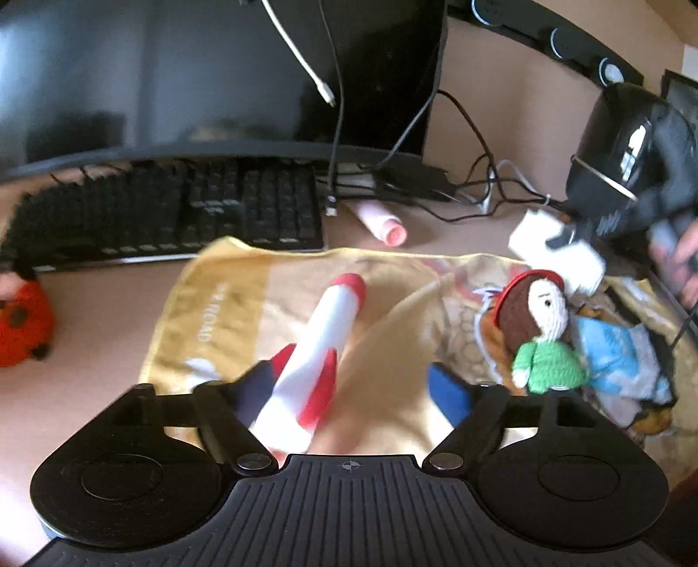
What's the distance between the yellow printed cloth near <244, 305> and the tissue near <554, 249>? approx 313 millimetres
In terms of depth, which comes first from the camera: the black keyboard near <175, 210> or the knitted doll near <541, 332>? The knitted doll, I think.
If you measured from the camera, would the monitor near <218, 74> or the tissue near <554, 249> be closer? Going with the monitor.
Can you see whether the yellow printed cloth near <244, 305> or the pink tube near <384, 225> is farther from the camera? The more distant is the pink tube.
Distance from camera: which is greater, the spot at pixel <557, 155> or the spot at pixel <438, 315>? The spot at pixel <557, 155>, it's more distant.
